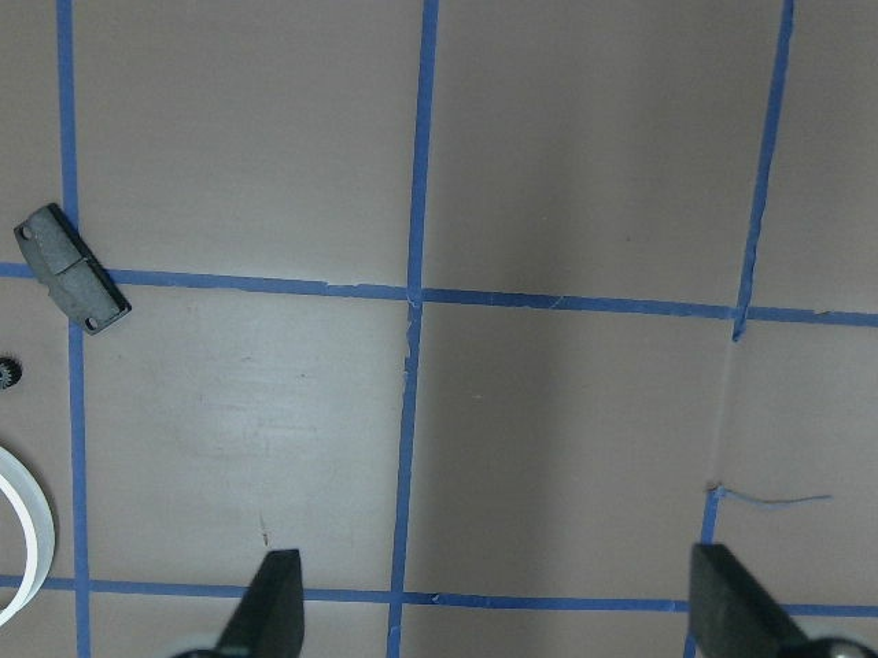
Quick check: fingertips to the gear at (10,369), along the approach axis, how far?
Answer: ~29.0 centimeters.
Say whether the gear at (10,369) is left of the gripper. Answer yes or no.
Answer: Yes.
